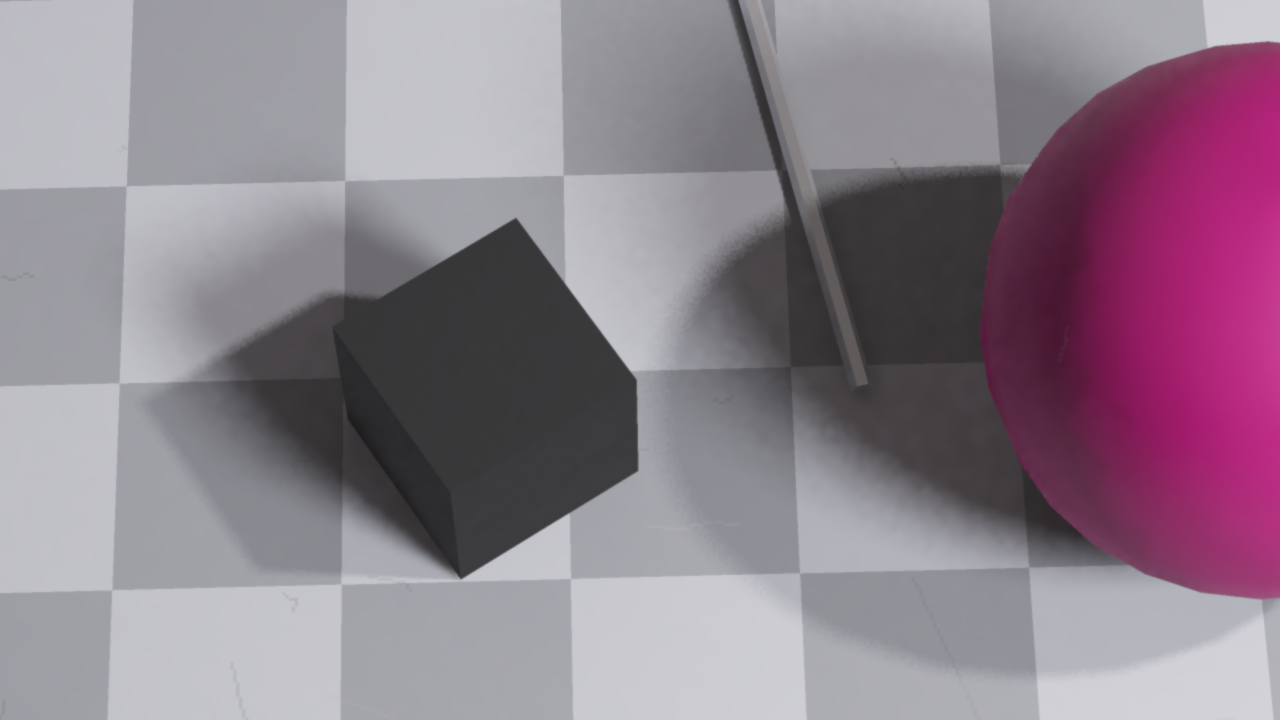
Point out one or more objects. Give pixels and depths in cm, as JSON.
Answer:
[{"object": "block", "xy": [488, 397], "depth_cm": 54.3}]

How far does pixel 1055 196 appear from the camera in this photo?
0.522 meters

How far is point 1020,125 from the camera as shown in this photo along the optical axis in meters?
0.594

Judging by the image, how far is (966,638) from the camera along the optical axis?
55.9 centimetres

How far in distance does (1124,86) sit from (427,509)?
4.39 inches

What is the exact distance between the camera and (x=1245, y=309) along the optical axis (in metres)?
0.503

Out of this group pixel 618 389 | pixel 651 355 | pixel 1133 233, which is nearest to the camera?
pixel 1133 233

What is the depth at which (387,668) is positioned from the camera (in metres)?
0.558

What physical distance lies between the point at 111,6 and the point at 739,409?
114mm

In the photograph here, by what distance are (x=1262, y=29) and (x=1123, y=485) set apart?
0.110 meters

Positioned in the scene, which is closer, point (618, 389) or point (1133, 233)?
point (1133, 233)

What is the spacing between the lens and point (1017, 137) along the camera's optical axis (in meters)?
0.593

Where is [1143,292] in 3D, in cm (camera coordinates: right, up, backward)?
(6.3, 0.8, -50.8)

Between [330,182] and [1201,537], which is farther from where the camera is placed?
[330,182]

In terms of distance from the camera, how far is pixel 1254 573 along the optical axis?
1.715ft

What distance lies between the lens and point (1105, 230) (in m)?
0.513

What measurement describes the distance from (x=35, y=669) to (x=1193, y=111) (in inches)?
6.91

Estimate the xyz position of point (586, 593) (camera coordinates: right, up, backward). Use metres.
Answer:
(-0.007, -0.032, -0.562)
